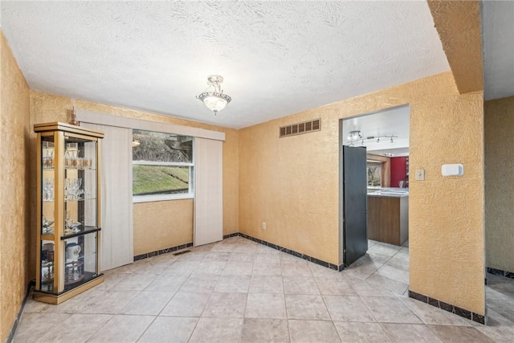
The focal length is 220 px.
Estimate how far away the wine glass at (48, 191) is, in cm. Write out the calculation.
Opposite edges: (48, 179), (48, 201)
Real span ~ 25.4 cm
Span in pixels = 201 - 179 = 22 px
Distance from the camera = focal length * real span / span in pixels = 220 * 25.4 / 22 = 254.0 cm
